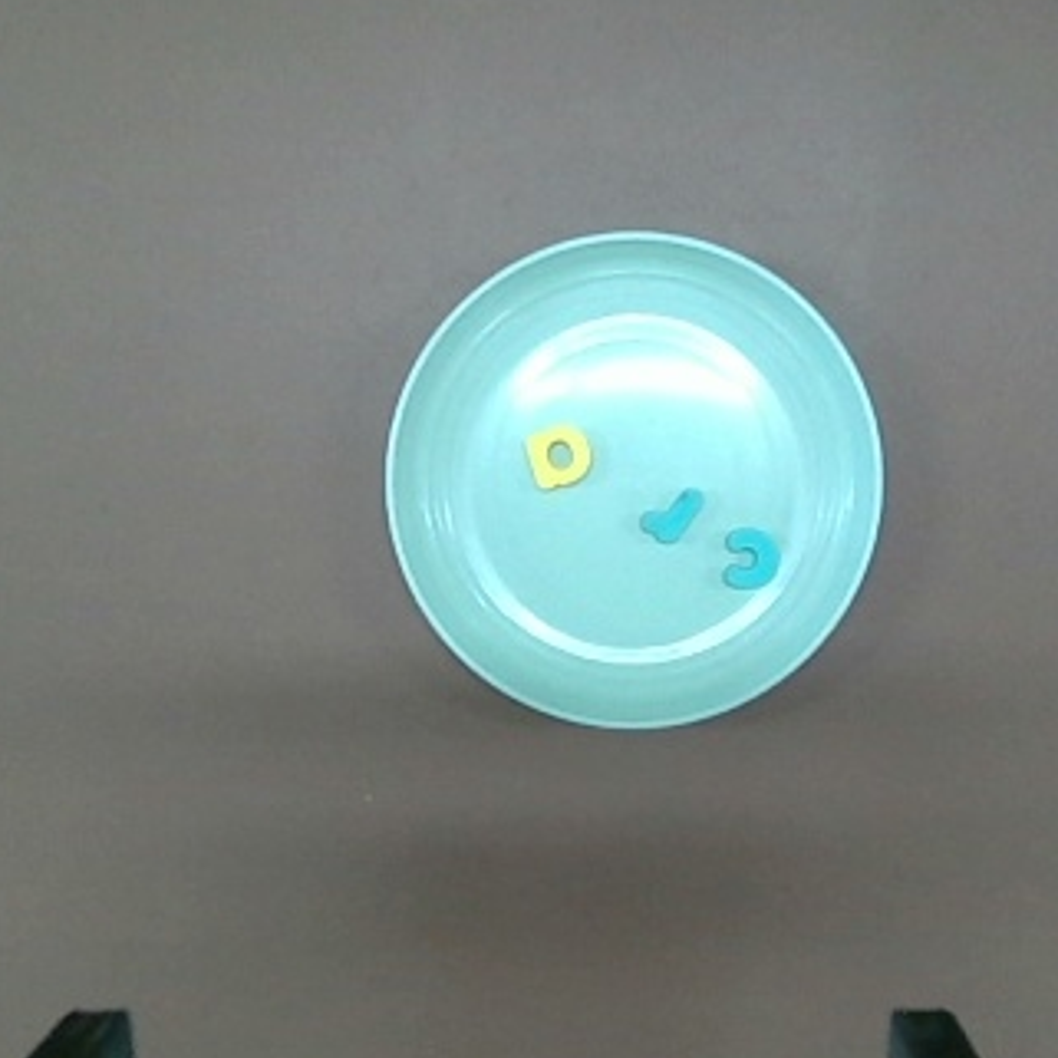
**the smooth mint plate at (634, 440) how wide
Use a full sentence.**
The real-world width of the smooth mint plate at (634, 440) is close to 7.8 in.

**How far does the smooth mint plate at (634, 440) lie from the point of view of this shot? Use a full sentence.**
The smooth mint plate at (634, 440) lies at roughly 20.7 in from the camera.

